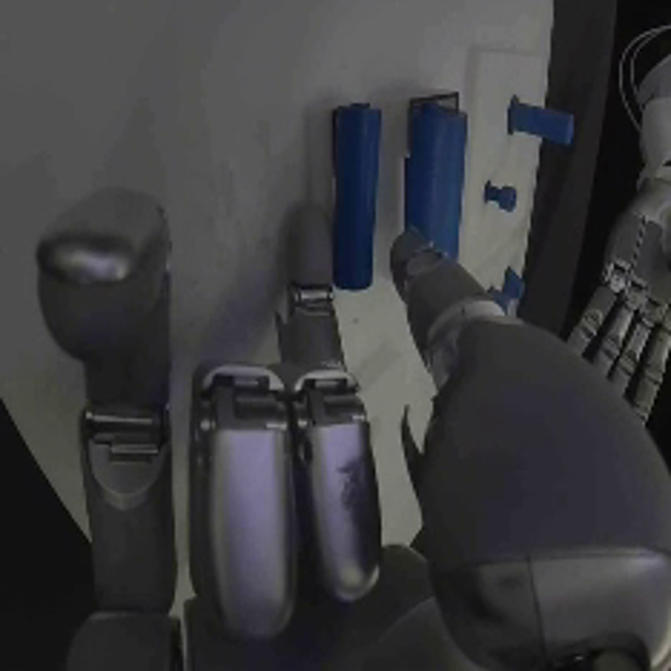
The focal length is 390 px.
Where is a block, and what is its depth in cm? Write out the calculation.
Pixel: (437, 187)
Edges: (404, 175), (462, 178)
Span in pixels = √((462 - 404)² + (178 - 175)²) = 58 px
Real span ≈ 2.4 cm
Distance = focal length · real span / span in pixels = 390 · 2.4 / 58 = 16.1 cm
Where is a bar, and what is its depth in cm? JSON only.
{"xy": [359, 187], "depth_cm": 13.0}
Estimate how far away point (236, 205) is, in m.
0.116
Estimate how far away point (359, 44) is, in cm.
13.5
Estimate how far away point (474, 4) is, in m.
0.187
